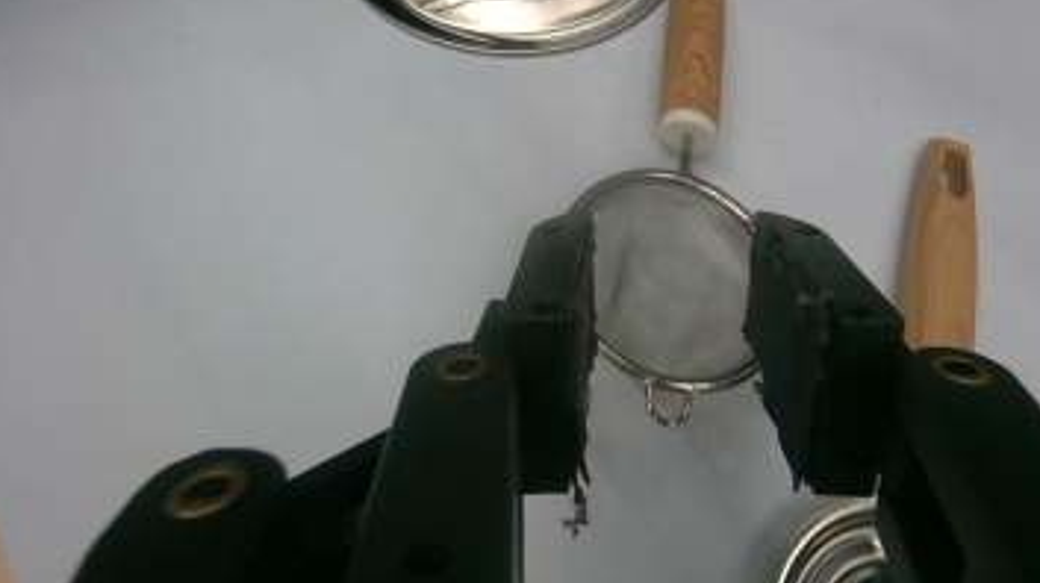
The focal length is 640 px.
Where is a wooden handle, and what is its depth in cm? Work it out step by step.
Location: (941, 245)
Edges: (908, 244), (976, 244)
Span in pixels = 976 − 908 = 68 px
Real span ≈ 2.2 cm
Depth = focal length × real span ÷ span in pixels = 640 × 2.2 ÷ 68 = 20.7 cm
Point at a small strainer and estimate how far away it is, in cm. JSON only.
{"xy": [673, 225], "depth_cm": 21.6}
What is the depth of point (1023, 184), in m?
0.242
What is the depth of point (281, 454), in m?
0.177
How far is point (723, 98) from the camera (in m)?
0.245
